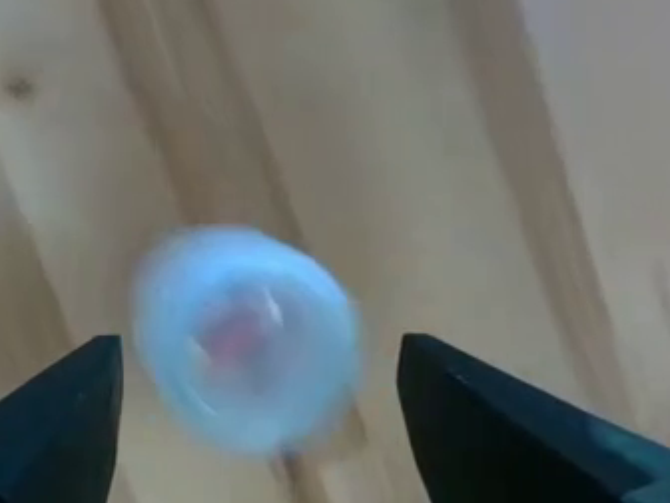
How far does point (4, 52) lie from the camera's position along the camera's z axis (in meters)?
0.133

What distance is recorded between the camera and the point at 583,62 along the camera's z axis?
0.583 feet

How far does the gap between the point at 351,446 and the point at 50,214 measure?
0.297 feet

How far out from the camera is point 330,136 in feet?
0.516

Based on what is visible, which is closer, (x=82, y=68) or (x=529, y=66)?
(x=82, y=68)

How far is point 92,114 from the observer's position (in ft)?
0.458

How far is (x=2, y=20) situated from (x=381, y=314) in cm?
11.0

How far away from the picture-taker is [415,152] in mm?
164

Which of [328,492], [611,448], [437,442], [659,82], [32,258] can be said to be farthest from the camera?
[659,82]

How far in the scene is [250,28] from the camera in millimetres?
150

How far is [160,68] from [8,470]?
107mm

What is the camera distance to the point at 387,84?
0.161m

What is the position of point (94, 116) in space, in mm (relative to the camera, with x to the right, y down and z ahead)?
(-53, -30, 140)

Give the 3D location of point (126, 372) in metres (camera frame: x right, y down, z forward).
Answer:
(-0.048, 0.028, 0.144)

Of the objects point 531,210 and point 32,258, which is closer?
point 32,258

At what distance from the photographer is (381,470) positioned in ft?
0.541

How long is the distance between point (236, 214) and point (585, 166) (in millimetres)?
91

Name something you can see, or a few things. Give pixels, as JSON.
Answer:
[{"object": "small clear bottle", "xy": [244, 338]}]
